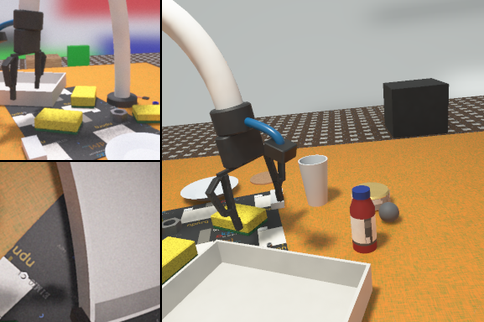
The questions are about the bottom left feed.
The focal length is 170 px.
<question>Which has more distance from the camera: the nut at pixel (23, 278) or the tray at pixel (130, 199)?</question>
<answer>the tray</answer>
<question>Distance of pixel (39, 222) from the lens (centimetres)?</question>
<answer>18 cm</answer>
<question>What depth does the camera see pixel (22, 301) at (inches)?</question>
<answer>7 in</answer>
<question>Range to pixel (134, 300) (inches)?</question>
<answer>8 in</answer>
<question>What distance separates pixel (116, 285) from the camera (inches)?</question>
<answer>8 in</answer>
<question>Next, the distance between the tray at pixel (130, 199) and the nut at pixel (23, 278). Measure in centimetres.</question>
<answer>16 cm</answer>
